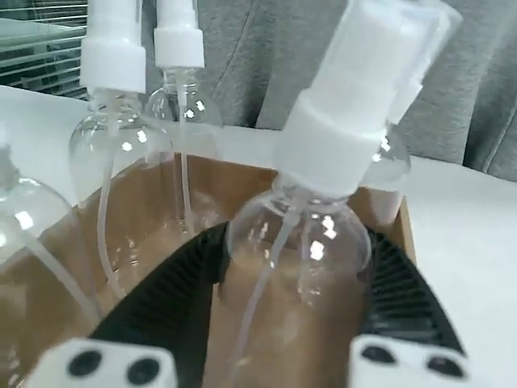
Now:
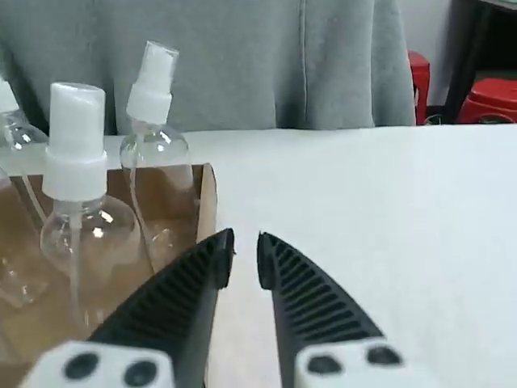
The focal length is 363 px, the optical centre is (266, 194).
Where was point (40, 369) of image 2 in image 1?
on the gripper
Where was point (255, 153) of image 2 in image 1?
[412, 199]
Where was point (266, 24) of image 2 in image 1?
[474, 48]
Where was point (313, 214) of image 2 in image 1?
[503, 310]
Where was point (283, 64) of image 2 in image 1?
[476, 100]
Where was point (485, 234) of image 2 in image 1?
out of view
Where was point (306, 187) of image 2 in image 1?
[488, 265]
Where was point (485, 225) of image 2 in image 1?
out of view
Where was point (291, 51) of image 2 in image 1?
[491, 87]
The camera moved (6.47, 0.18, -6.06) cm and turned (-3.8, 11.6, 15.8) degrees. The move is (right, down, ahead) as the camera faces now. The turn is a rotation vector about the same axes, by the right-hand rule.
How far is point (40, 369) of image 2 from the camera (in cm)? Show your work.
Match in image 1: it moves with the camera, so can't triangulate
Estimated depth ≈ 6.8 cm
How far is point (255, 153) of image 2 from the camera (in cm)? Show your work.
Match in image 1: (412, 199)
Lens distortion: small
Corrected for the turn = (412, 199) rotated by (3.8, -11.6, -15.8) degrees = (326, 147)
Parallax in x = 326 - 255 = 71 px
Pixels from centre = 326 - 266 = 60 px
Depth = (focal length * move right - pixels from centre * move ahead) / parallax = (363 * 6.47 - 60 * (-6.06)) / 71 = (2348.61 - (-363.6)) / 71 = 2712.21 / 71 = 38.2 cm
